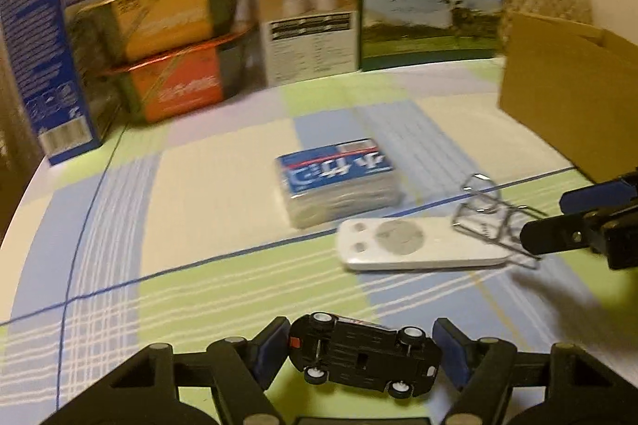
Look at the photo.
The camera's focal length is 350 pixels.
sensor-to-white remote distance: 21.5 centimetres.
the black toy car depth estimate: 13.7 centimetres.
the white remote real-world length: 9.8 centimetres.
